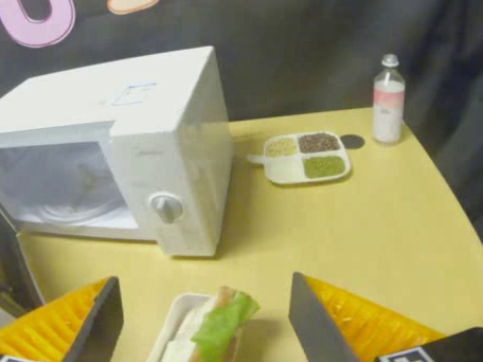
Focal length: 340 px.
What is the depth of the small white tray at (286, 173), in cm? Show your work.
Real span ~ 17.6 cm
Opposite edges: (250, 162), (348, 154)
Apparent span = sqrt((348 - 250)**2 + (162 - 154)**2) = 98 px
Distance from the camera = focal length * real span / apparent span = 340 * 17.6 / 98 = 61.1 cm
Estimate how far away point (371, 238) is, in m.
0.401
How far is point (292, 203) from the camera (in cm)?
50.6
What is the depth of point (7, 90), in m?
0.824
